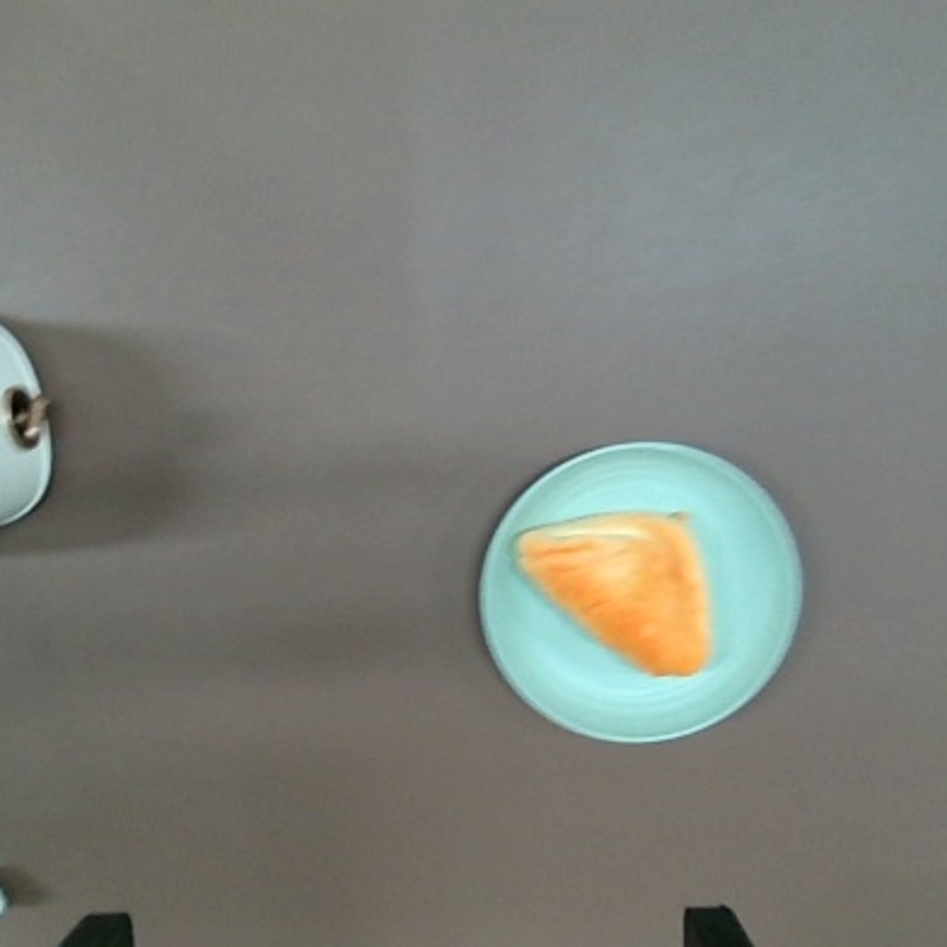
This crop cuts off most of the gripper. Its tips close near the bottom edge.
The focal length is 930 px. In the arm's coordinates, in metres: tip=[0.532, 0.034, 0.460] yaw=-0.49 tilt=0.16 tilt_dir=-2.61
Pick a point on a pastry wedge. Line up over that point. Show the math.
Pastry wedge: at (617, 590)
Spot straight below the gripper: (524, 475)
Gap right in the image ~ 0.058 m
Gap up in the image ~ -0.066 m
Image right, in the arm's axes = (cos(yaw), sin(yaw)) = (cos(-0.49), sin(-0.49)) = (0.882, -0.471)
Image up, in the arm's axes = (-sin(yaw), cos(yaw)) = (0.471, 0.882)
Move = gap right * image right + gap up * image up = 0.058 * (0.882, -0.471) + (-0.066) * (0.471, 0.882) = (0.020, -0.086) m
Goal = tip + move = (0.532, 0.034) + (0.020, -0.086) = (0.552, -0.052) m
Distance to move = sqrt(0.020**2 + (-0.086)**2) = 0.088 m
Already lined up (within 0.02 m)? 0.088 >= 0.02, so no
